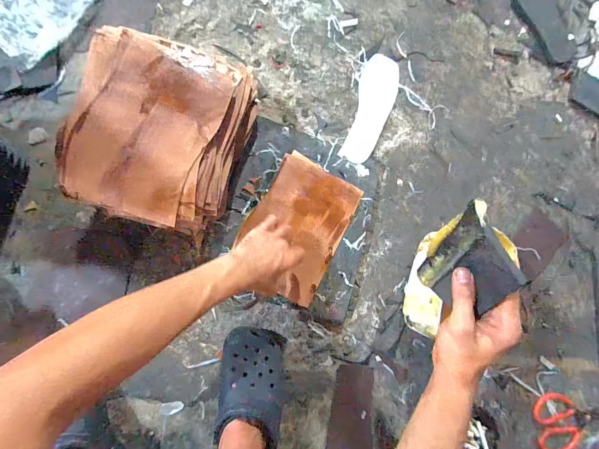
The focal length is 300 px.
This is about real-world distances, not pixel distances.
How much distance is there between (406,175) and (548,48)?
0.489 metres

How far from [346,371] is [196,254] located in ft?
1.151

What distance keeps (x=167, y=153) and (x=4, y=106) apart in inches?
16.12

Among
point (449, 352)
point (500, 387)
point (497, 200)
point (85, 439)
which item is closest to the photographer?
point (449, 352)

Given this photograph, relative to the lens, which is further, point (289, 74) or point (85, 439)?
point (289, 74)

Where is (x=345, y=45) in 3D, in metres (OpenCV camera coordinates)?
(0.095, -0.369, 0.623)

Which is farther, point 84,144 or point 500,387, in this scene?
point 500,387

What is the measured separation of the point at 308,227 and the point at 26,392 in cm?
42.5

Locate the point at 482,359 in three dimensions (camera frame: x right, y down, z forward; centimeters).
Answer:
(18.0, 13.3, 29.7)

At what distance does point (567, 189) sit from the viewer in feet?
2.206

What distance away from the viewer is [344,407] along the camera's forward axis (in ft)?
1.813

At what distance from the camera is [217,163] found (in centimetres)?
46.7

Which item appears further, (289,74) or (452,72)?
(452,72)

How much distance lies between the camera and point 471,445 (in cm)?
56.2

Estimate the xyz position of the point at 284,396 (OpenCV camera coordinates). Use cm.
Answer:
(-2.7, 30.2, 53.0)

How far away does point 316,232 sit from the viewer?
1.847 feet

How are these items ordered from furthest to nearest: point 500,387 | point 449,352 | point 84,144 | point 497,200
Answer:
point 497,200 → point 500,387 → point 84,144 → point 449,352

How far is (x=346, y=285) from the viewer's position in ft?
1.849

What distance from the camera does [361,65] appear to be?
0.625m

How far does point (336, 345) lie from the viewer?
566 millimetres

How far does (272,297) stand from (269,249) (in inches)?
5.63

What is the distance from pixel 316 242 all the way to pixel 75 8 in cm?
62.7

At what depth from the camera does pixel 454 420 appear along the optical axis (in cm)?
31.4
